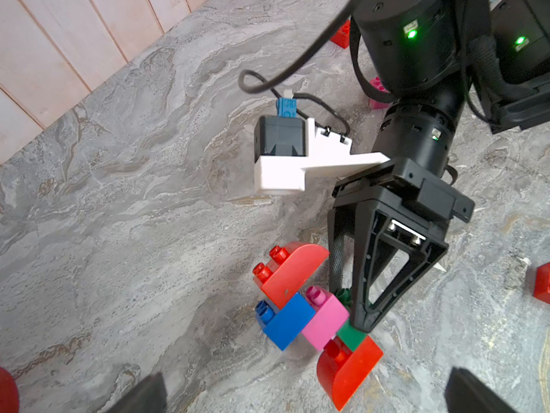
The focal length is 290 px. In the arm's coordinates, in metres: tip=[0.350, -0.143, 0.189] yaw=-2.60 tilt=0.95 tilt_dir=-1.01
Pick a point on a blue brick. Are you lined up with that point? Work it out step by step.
Blue brick: pixel (283, 323)
Spot straight below the gripper: (312, 383)
Error right in the picture ≈ -0.016 m
Error up in the picture ≈ 0.030 m
Picture right, in the arm's axes = (cos(yaw), sin(yaw)) = (cos(-2.60), sin(-2.60)) = (-0.857, -0.516)
Picture up, in the arm's axes = (-sin(yaw), cos(yaw)) = (0.516, -0.857)
Move = error right × picture right + error up × picture up = -0.016 × (-0.857, -0.516) + 0.030 × (0.516, -0.857) = (0.029, -0.017) m
New position = tip + move = (0.350, -0.143) + (0.029, -0.017) = (0.379, -0.160) m
Length of the move = √(0.029² + (-0.017)²) = 0.034 m
Lined up (within 0.02 m)? 0.034 ≥ 0.02, so no
